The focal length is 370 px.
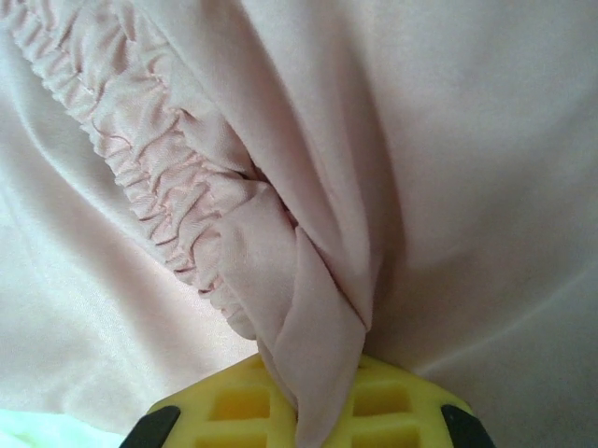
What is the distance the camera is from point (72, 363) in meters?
0.142

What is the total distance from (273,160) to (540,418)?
8.9 centimetres

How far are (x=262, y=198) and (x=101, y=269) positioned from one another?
0.073 m

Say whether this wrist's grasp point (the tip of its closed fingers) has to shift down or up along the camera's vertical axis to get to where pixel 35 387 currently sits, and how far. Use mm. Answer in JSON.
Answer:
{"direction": "down", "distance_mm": 29}

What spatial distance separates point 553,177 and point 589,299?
2.8 centimetres

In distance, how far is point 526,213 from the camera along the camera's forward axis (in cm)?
7.9

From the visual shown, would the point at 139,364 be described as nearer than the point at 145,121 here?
No

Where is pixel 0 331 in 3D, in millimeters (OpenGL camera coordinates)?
(-117, -41, -143)

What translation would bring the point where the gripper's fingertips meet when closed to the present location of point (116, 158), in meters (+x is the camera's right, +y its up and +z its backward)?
(-0.049, 0.054, -0.004)

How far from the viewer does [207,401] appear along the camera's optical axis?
6.6 cm

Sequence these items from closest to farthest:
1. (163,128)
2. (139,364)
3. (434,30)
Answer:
(434,30) < (163,128) < (139,364)

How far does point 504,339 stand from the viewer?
0.086m

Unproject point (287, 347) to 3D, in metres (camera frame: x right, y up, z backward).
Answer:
(-0.002, -0.023, -0.070)

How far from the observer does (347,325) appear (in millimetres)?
76

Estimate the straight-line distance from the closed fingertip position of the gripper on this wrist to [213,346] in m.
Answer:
0.039

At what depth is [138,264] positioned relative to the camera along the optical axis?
4.78 inches

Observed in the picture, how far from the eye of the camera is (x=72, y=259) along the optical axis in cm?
12.2

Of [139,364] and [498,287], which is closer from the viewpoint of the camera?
[498,287]

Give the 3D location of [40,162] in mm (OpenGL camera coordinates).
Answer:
(-85, 22, -120)

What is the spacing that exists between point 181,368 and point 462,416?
95 mm

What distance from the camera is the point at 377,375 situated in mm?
74

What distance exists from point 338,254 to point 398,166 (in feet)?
0.077

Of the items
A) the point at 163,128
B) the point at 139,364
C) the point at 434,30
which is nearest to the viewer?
the point at 434,30

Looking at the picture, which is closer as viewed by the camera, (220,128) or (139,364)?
(220,128)

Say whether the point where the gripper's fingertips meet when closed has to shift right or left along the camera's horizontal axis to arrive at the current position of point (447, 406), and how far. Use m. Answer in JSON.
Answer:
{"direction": "right", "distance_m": 0.025}

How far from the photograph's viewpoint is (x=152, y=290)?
12.2 cm

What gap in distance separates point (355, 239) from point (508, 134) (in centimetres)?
3.7
